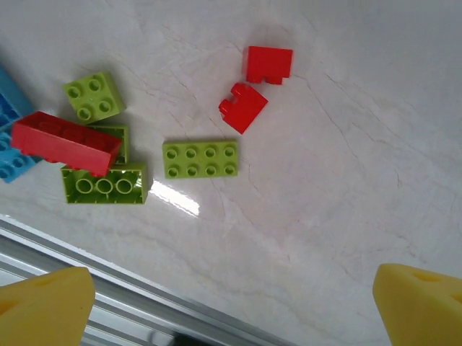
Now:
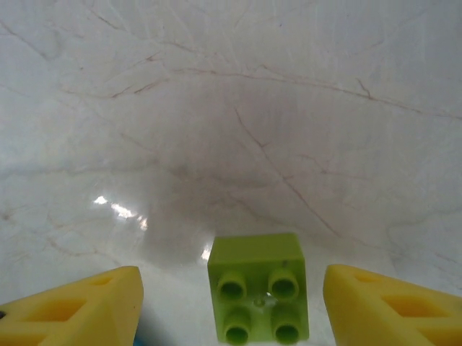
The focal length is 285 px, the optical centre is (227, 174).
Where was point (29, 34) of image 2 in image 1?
out of view
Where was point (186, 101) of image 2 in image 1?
out of view
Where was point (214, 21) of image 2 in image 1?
out of view
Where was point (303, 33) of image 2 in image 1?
out of view
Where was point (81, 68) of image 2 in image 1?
out of view
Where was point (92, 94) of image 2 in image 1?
out of view
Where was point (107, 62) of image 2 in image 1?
out of view
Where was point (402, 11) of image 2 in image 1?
out of view
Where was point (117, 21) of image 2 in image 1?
out of view
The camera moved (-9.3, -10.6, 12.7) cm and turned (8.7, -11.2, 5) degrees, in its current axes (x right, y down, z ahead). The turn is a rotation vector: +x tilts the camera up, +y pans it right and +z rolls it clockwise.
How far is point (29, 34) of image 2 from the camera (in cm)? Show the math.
Same point in image 1: out of view, so can't triangulate
Depth ~ 10.0 cm
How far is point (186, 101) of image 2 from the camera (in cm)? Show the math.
Same point in image 1: out of view, so can't triangulate
Depth ~ 10.1 cm
